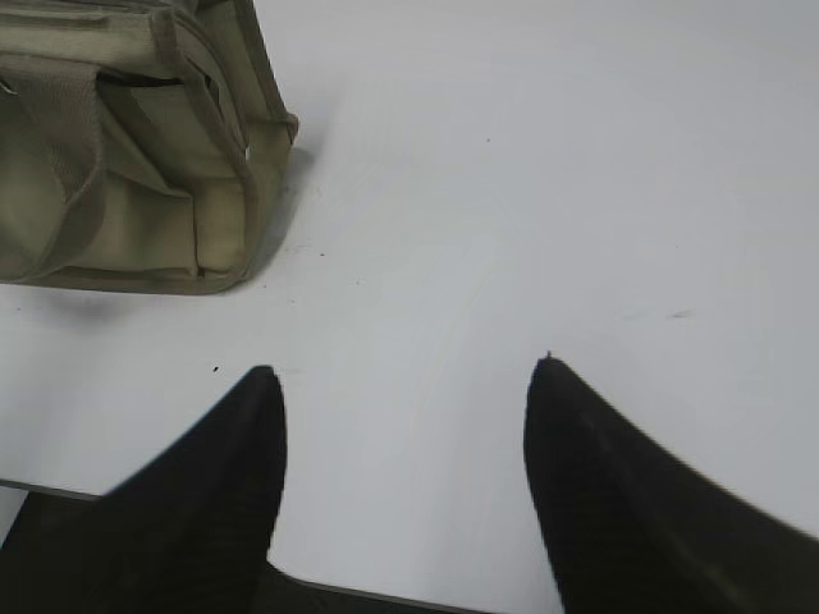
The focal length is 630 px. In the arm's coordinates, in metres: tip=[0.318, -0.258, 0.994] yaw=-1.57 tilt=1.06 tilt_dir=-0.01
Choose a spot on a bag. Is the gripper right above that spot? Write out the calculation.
Bag: at (142, 192)
Spot straight below the gripper: (393, 610)
Gap right in the image: about -0.155 m
Gap up in the image: about 0.228 m
Image right, in the arm's axes = (cos(yaw), sin(yaw)) = (cos(-1.57), sin(-1.57)) = (0.001, -1.000)
Image up, in the arm's axes = (-sin(yaw), cos(yaw)) = (1.000, 0.001)
Move = gap right * image right + gap up * image up = -0.155 * (0.001, -1.000) + 0.228 * (1.000, 0.001) = (0.228, 0.155) m
New position = tip + move = (0.318, -0.258) + (0.228, 0.155) = (0.546, -0.103) m
Length of the move = sqrt(0.228^2 + 0.155^2) = 0.276 m
Lined up (within 0.02 m)? 0.276 >= 0.02, so no
